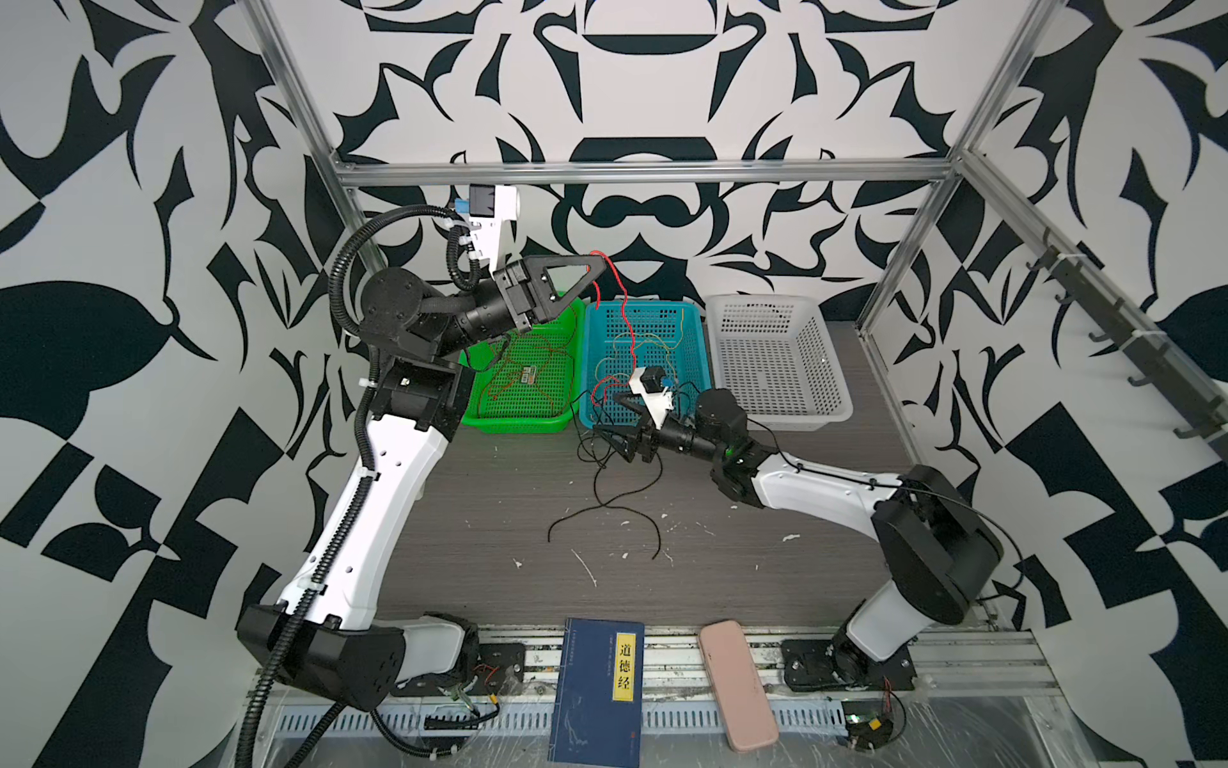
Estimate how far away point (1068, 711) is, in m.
0.72
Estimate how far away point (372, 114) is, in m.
0.88
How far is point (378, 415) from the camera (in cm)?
46.7
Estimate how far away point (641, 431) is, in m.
0.72
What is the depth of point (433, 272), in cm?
115.7
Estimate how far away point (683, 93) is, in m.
0.86
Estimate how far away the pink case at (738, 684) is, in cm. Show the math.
Actual size ≈ 7.3 cm
Edge pixels: (715, 691), (762, 677)
Size in the image = √((762 - 715)² + (691 - 677)²) = 49 px
Focal length ≈ 480 px
Depth = focal length × actual size / size in the image = 480 × 7.3 / 49 = 71.5 cm
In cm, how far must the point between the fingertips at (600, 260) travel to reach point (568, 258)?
3.3
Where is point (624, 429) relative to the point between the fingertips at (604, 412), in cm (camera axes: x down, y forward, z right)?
2.0, -6.9, 3.2
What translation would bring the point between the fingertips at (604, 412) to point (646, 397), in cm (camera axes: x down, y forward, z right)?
-2.8, -8.4, 6.5
